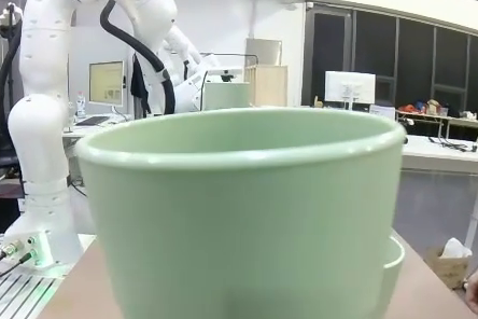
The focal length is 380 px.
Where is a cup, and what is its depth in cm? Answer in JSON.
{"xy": [240, 218], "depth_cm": 6.2}
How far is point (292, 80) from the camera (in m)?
5.514
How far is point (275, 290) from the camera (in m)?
0.067
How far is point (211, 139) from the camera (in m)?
0.129
